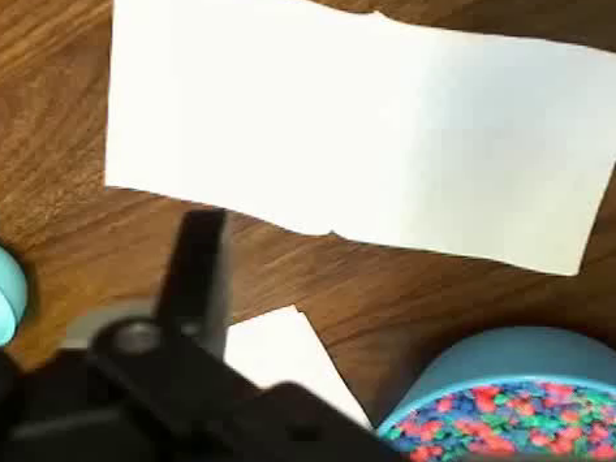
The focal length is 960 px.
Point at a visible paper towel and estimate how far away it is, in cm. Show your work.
Location: (396, 134)
Endpoints: (111, 76), (611, 171)
Apparent size = √((611 - 111)² + (171 - 76)²) = 509 px
Physical size ≈ 23.1 cm
Distance = focal length × physical size / apparent size = 960 × 23.1 / 509 = 43.6 cm
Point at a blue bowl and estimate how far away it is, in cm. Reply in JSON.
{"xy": [500, 355], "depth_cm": 44.4}
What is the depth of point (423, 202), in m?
0.453
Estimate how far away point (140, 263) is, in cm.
50.0
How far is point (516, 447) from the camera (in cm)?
45.0
